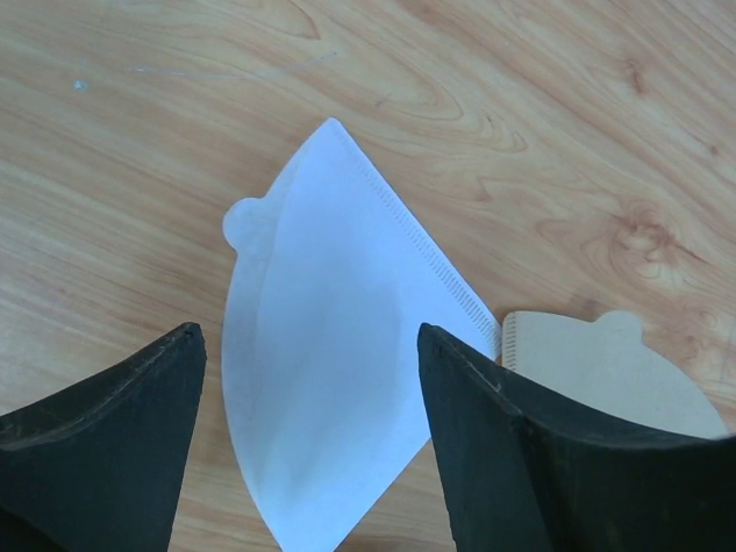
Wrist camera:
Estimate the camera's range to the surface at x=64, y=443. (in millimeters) around 62 mm
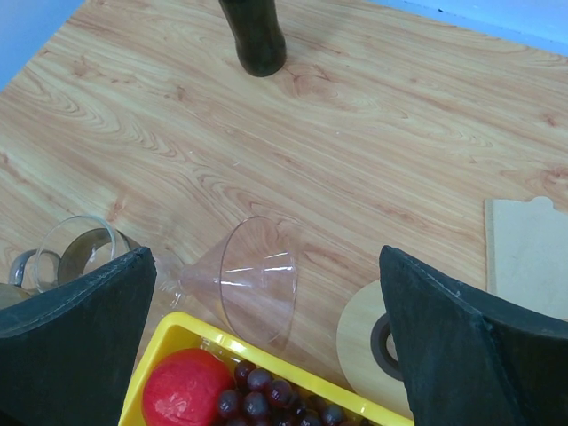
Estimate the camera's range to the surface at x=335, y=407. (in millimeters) around 304 mm
